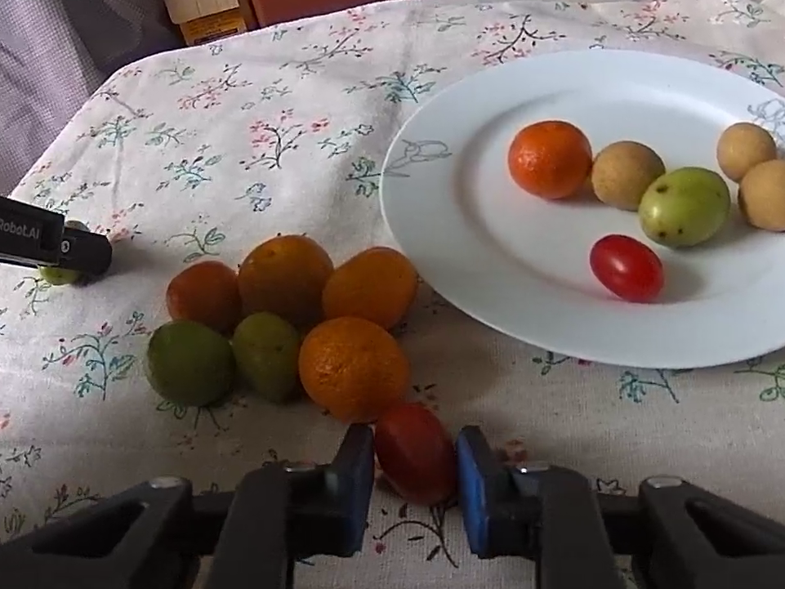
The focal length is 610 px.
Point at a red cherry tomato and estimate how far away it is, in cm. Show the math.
Pixel: (625, 265)
Endpoints: (614, 293), (640, 241)
Apparent span = sqrt((640 - 614)^2 + (293 - 241)^2) = 58 px
Actual span ≈ 1.9 cm
Depth = focal length * actual span / apparent span = 610 * 1.9 / 58 = 20.0 cm
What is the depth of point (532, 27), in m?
0.34
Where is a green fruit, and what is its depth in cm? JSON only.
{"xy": [684, 206], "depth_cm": 19.2}
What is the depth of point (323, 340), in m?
0.18
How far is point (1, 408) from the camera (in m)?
0.22
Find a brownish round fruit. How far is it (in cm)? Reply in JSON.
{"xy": [285, 273], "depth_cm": 20.5}
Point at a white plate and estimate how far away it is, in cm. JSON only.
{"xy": [502, 254], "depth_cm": 21.7}
